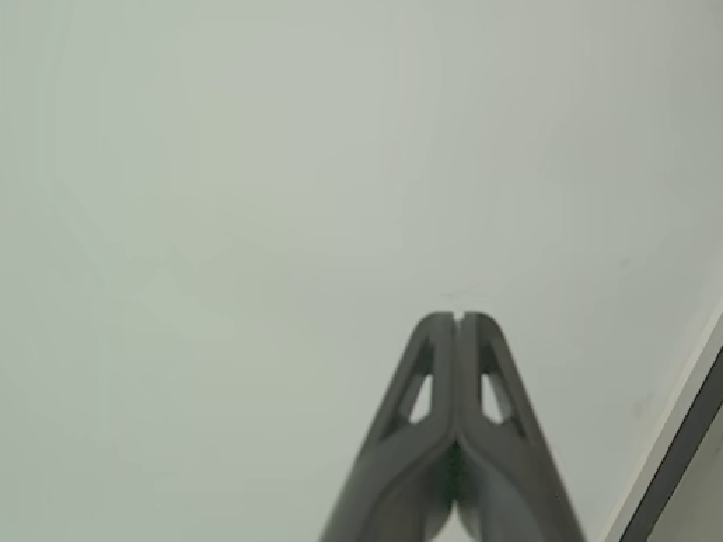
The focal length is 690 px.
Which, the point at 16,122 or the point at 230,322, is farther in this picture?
the point at 230,322

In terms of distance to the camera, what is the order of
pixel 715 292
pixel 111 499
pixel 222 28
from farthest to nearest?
pixel 111 499, pixel 715 292, pixel 222 28

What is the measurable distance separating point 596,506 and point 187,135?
2.281 ft

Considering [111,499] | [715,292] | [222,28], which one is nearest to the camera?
[222,28]

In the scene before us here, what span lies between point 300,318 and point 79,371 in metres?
0.256

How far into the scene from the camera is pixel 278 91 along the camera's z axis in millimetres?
637

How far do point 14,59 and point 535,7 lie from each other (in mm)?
449

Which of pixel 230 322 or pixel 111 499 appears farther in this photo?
pixel 111 499

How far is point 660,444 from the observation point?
0.823 meters

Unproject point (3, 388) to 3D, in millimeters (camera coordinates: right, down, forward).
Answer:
(-395, 132, 822)

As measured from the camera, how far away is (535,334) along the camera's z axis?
759 mm

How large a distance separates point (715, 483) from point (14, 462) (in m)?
0.855

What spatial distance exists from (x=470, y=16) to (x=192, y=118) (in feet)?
0.871

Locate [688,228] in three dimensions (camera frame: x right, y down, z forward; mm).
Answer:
(343, -45, 682)

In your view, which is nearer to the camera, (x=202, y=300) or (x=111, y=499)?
(x=202, y=300)

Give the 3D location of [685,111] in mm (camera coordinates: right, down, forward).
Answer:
(307, -154, 619)

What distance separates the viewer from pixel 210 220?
0.708 m

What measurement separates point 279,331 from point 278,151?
207mm

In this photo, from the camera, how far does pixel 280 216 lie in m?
0.701

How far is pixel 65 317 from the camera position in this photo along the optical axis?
0.771 meters

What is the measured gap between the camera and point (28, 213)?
0.709 metres

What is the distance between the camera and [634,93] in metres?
0.615

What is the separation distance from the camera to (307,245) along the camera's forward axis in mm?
716
